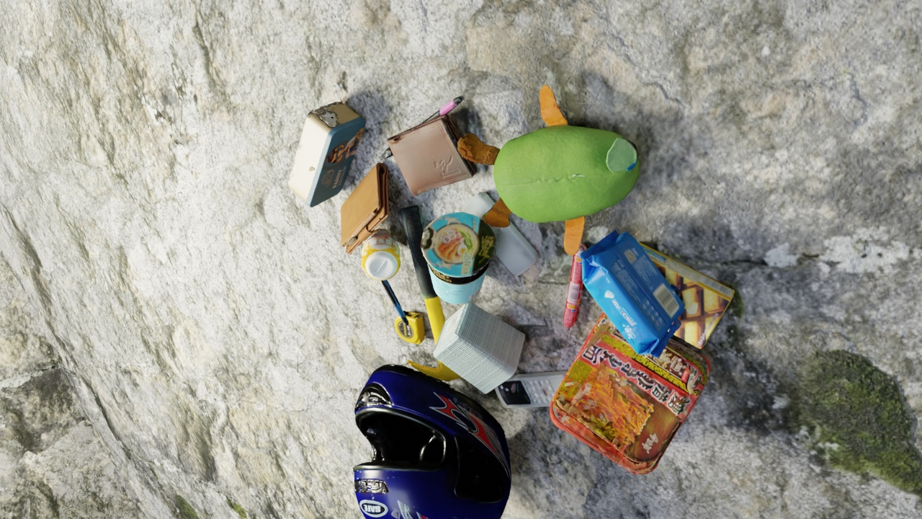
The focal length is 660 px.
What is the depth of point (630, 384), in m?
0.878
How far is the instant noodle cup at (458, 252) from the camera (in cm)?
100.4
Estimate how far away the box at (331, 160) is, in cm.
109.3
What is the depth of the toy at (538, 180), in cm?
86.4
